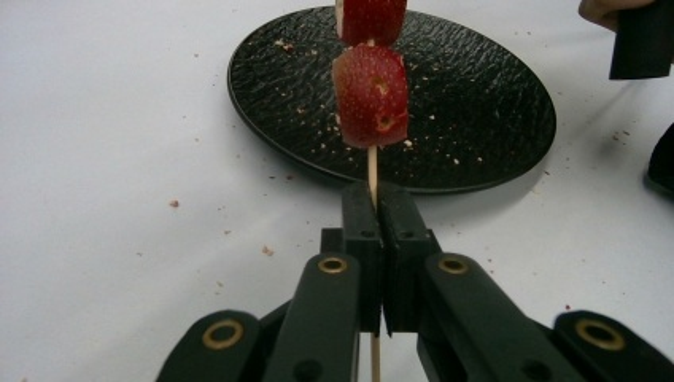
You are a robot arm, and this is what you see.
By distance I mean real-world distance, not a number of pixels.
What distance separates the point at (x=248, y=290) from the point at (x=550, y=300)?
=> 13.4 centimeters
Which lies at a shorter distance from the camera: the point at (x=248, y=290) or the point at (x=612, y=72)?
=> the point at (x=248, y=290)
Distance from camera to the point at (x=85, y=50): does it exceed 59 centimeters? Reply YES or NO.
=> NO
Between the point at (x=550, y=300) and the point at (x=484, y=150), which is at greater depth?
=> the point at (x=484, y=150)
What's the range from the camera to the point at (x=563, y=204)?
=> 19.3 centimeters
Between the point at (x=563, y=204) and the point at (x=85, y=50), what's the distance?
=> 33.9 centimeters
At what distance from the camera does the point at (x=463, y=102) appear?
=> 23.4 centimeters
